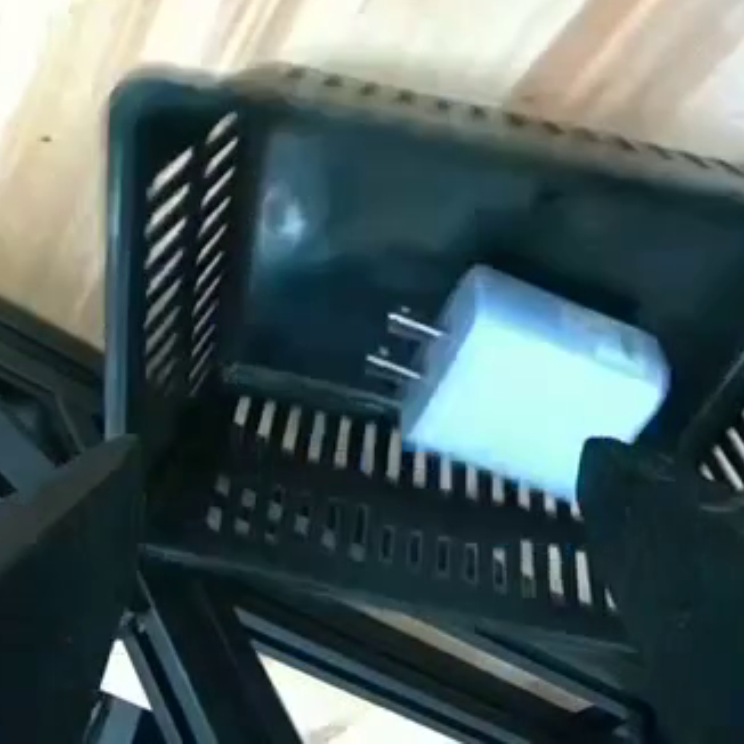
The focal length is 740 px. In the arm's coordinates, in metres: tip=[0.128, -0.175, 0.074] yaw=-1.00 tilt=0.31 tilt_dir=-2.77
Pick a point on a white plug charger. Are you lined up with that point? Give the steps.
White plug charger: pixel (532, 379)
Where the gripper would land: (364, 239)
Error right in the image ≈ 0.035 m
Error up in the image ≈ -0.018 m
Image right, in the arm's axes = (cos(yaw), sin(yaw)) = (cos(-1.00), sin(-1.00)) = (0.540, -0.841)
Image up, in the arm's axes = (-sin(yaw), cos(yaw)) = (0.841, 0.540)
Move = error right * image right + error up * image up = 0.035 * (0.540, -0.841) + (-0.018) * (0.841, 0.540) = (0.004, -0.039) m
Target = tip + move = (0.128, -0.175) + (0.004, -0.039) = (0.132, -0.214) m
Length of the move = sqrt(0.004^2 + (-0.039)^2) = 0.039 m
Lined up (within 0.02 m)? 0.039 >= 0.02, so no
